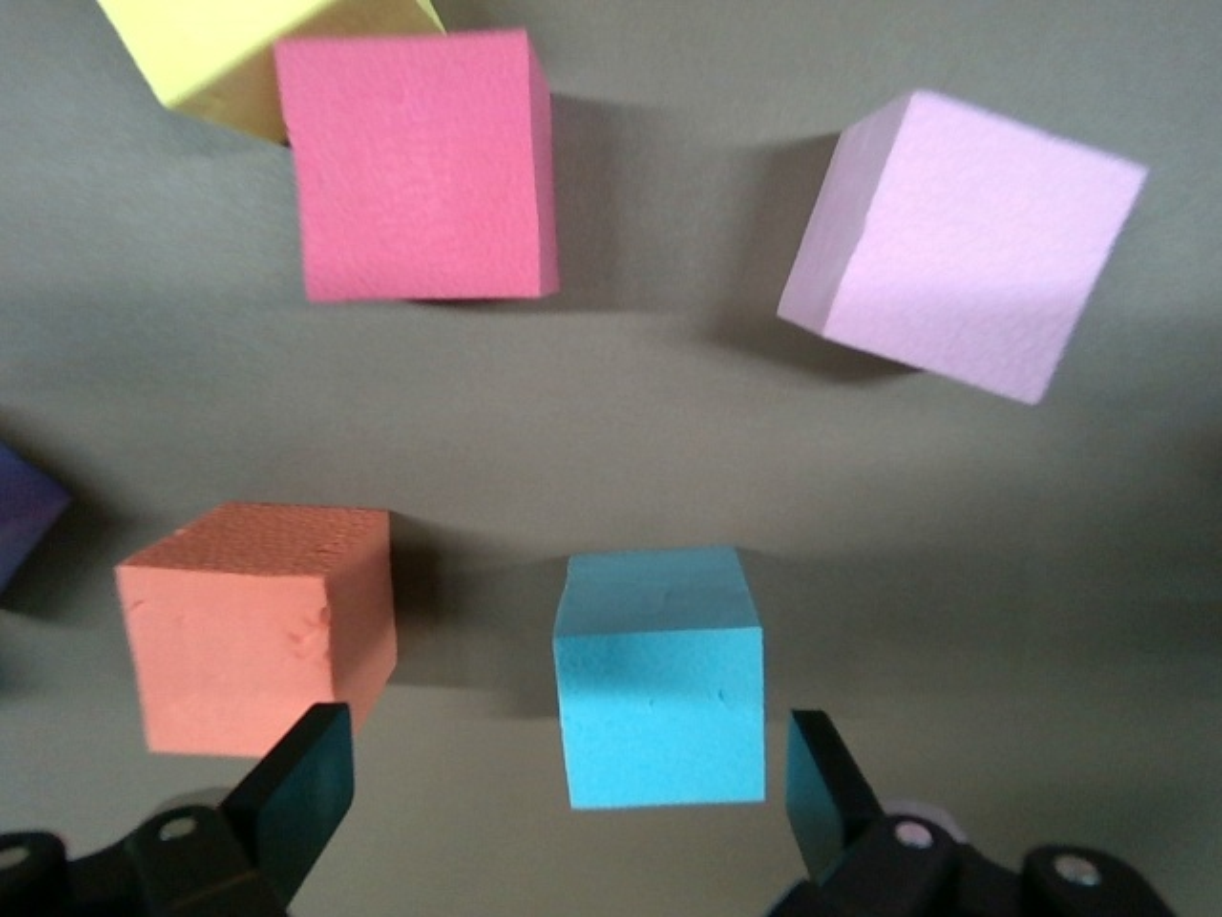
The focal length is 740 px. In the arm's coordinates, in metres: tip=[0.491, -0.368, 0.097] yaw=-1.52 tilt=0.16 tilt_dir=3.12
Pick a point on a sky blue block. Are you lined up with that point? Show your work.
Sky blue block: pixel (659, 677)
Going straight down, the gripper lands at: (581, 648)
Error right in the picture ≈ 0.022 m
Error up in the picture ≈ -0.009 m
Picture right, in the arm's axes = (cos(yaw), sin(yaw)) = (cos(-1.52), sin(-1.52)) = (0.051, -0.999)
Picture up, in the arm's axes = (-sin(yaw), cos(yaw)) = (0.999, 0.051)
Move = error right × picture right + error up × picture up = 0.022 × (0.051, -0.999) + (-0.009) × (0.999, 0.051) = (-0.008, -0.022) m
Target = tip + move = (0.491, -0.368) + (-0.008, -0.022) = (0.483, -0.390) m
Distance to move = √((-0.008)² + (-0.022)²) = 0.023 m
Lined up (within 0.02 m)? 0.023 ≥ 0.02, so no
